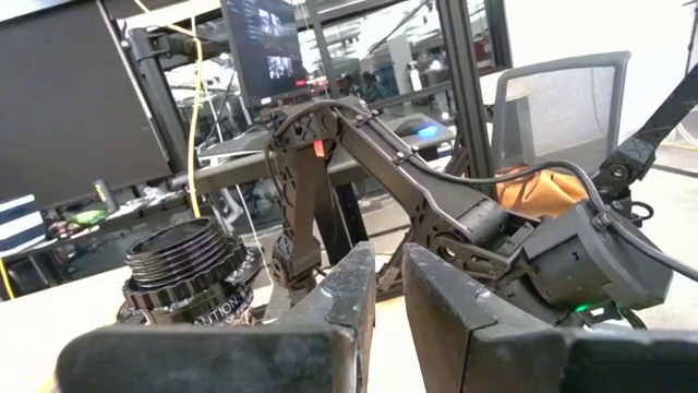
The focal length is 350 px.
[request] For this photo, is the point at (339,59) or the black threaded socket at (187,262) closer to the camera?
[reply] The black threaded socket at (187,262), I think.
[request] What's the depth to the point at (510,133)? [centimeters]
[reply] The point at (510,133) sits about 130.6 centimeters away.
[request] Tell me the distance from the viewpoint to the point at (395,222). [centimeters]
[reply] Close to 278.8 centimeters.
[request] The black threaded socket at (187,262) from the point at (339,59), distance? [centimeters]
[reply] approx 363.3 centimeters
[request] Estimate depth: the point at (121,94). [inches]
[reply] Looks like 113.1 inches.
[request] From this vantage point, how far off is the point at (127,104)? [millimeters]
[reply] Depth: 2902 millimeters.
